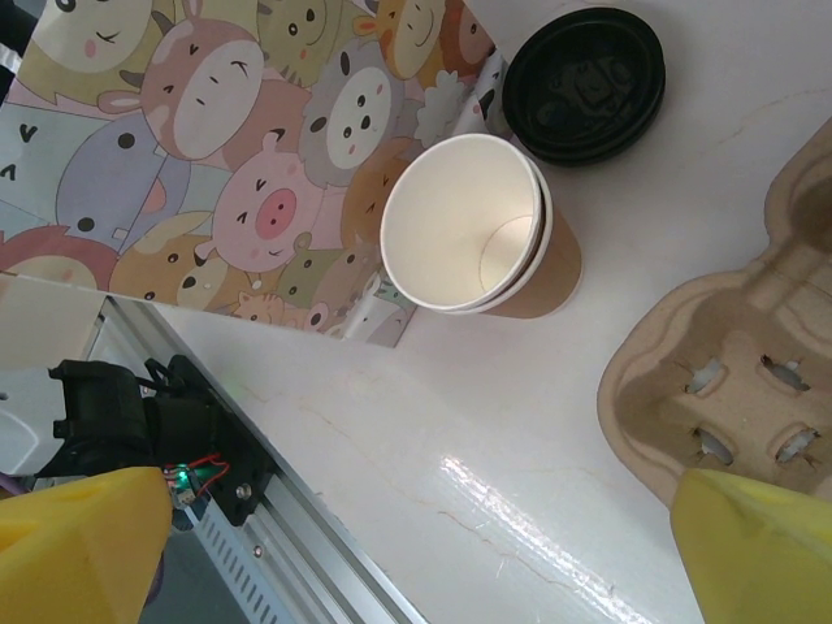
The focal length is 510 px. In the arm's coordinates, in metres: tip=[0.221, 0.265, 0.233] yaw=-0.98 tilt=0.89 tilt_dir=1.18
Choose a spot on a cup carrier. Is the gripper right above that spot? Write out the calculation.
Cup carrier: at (728, 378)
Where the gripper would land: (632, 461)
Offset right in the image ≈ 0.039 m
Offset up in the image ≈ 0.039 m
Image right, in the arm's axes = (cos(yaw), sin(yaw)) = (cos(-0.98), sin(-0.98)) = (0.557, -0.830)
Image up, in the arm's axes = (-sin(yaw), cos(yaw)) = (0.830, 0.557)
Move = offset right · image right + offset up · image up = 0.039 · (0.557, -0.830) + 0.039 · (0.830, 0.557) = (0.054, -0.011) m
New position = tip + move = (0.221, 0.265) + (0.054, -0.011) = (0.275, 0.254) m
Distance to move = √(0.054² + (-0.011)²) = 0.055 m
Lined up (within 0.02 m)? 0.055 ≥ 0.02, so no
